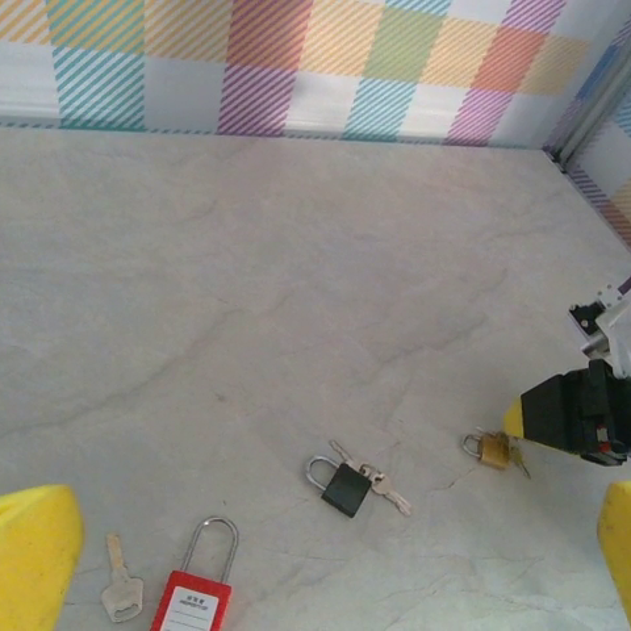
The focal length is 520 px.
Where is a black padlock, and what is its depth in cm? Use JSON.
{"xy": [347, 489], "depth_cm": 38.5}
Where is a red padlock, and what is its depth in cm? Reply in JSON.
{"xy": [192, 605], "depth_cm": 30.4}
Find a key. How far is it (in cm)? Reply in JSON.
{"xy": [383, 485], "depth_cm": 40.5}
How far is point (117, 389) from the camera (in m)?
0.393
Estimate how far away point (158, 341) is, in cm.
42.9
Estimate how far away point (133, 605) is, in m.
0.311
